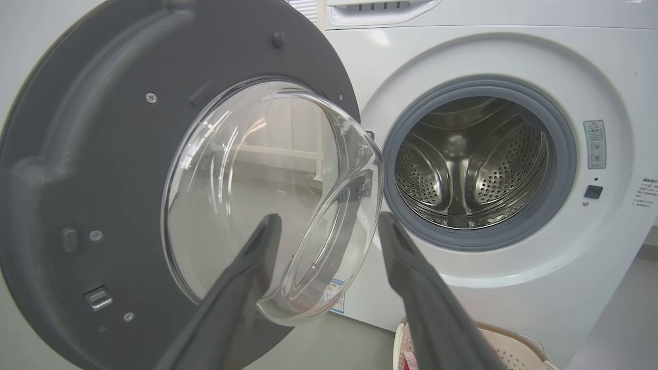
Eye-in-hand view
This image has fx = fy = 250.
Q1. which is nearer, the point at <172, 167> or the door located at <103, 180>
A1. the door located at <103, 180>

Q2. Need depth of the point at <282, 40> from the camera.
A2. 24.8 centimetres

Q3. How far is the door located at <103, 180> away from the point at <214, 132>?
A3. 8.0 centimetres

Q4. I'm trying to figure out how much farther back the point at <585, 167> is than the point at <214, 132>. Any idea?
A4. 18.2 centimetres

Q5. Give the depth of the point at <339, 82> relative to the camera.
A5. 35.3 centimetres

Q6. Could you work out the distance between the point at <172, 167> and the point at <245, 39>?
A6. 12.4 centimetres

